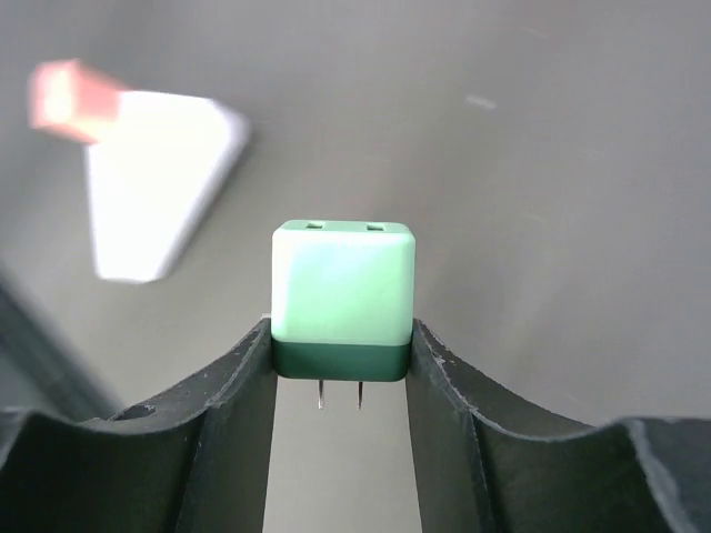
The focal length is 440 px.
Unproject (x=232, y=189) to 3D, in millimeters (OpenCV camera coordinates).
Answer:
(-88, -58, 311)

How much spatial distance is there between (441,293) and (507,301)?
36mm

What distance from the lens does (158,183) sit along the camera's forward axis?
282mm

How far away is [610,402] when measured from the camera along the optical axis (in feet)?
0.69

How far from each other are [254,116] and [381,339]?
24.7 cm

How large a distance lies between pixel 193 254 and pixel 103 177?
0.09m

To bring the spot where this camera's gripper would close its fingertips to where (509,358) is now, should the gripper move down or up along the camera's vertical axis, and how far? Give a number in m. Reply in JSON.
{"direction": "down", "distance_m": 0.026}

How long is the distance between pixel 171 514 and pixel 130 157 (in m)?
0.29

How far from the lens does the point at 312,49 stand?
1.018 ft

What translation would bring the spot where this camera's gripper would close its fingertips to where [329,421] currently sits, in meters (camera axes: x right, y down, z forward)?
(-0.012, 0.069, 0.107)

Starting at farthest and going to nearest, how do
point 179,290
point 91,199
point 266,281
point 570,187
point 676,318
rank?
point 91,199
point 179,290
point 266,281
point 570,187
point 676,318

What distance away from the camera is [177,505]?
61mm

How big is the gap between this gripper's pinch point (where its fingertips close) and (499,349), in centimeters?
11.7

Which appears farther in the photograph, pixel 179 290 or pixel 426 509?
pixel 179 290

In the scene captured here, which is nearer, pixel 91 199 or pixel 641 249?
pixel 641 249

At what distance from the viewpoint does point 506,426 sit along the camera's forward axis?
0.06 metres

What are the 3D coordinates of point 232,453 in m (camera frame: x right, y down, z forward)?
(-0.023, 0.034, 0.081)

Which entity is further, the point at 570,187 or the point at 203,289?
the point at 203,289

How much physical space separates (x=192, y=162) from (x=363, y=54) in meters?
0.14

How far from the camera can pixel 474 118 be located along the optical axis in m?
0.26

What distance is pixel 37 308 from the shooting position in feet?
1.17

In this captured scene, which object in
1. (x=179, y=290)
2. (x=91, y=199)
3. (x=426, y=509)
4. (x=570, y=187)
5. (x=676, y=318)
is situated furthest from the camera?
(x=91, y=199)

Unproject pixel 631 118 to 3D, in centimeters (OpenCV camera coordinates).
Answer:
(14.8, -8.1, 23.0)

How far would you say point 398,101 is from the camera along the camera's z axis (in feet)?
0.92

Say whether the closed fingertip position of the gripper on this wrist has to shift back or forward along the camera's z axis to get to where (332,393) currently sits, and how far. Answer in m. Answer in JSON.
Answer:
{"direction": "forward", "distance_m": 0.109}

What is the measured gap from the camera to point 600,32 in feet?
0.80

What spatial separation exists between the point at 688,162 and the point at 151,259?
0.32 meters
